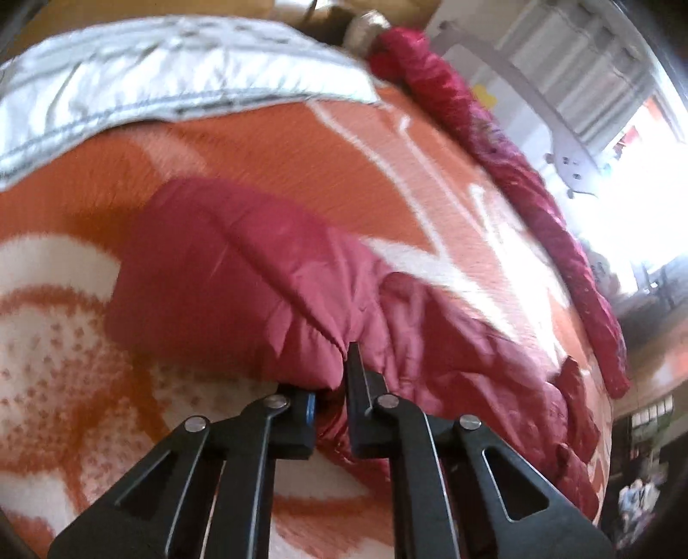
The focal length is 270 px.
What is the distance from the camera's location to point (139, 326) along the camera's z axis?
101 mm

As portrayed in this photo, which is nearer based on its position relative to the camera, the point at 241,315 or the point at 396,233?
the point at 241,315

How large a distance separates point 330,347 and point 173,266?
7.8 cm

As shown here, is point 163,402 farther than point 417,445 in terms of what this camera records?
Yes

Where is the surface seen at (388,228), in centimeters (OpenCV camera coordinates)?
(6.2, -5.7, 28.1)

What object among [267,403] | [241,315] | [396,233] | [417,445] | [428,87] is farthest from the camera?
[428,87]

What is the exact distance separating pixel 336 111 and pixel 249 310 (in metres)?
0.40

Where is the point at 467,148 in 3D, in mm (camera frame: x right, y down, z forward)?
(387, -380, 614)

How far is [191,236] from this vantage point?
0.11 metres

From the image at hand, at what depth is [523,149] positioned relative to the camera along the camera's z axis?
36.58 inches

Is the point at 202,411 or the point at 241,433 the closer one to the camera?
the point at 241,433

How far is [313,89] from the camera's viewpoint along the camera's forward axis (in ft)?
1.13

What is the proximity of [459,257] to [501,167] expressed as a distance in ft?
1.69

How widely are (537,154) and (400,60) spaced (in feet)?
2.83

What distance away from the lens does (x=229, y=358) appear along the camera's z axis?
0.335 feet

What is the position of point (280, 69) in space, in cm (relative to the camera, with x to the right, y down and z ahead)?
(-7.8, -32.3, 30.3)

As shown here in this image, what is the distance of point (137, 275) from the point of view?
0.333ft

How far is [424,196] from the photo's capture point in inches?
14.12

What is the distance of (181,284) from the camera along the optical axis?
4.08 inches

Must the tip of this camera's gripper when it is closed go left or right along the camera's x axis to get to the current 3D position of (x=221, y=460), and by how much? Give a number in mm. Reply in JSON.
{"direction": "left", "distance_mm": 31}

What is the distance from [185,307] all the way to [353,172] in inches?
10.35

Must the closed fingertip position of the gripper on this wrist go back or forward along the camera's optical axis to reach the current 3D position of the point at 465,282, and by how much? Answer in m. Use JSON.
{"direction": "forward", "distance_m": 0.175}

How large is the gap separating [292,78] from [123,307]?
39.3 centimetres

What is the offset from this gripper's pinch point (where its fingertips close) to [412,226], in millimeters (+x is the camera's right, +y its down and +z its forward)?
(98, -101, 175)

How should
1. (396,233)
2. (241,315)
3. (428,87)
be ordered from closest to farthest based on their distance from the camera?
(241,315), (396,233), (428,87)

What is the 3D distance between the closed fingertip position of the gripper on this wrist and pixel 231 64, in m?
0.40

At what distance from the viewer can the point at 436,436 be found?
64 millimetres
